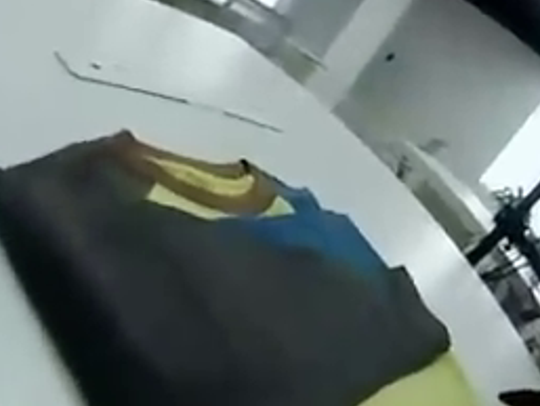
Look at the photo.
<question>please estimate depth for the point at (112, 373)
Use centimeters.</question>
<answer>about 13 centimeters</answer>
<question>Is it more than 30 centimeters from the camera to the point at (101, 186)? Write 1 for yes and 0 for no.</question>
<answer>0</answer>
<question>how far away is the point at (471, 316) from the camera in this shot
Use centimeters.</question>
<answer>about 54 centimeters</answer>
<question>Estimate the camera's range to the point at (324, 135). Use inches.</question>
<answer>about 29 inches</answer>
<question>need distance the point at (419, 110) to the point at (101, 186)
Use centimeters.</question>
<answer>about 518 centimeters</answer>
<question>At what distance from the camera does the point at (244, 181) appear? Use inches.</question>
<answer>about 13 inches</answer>
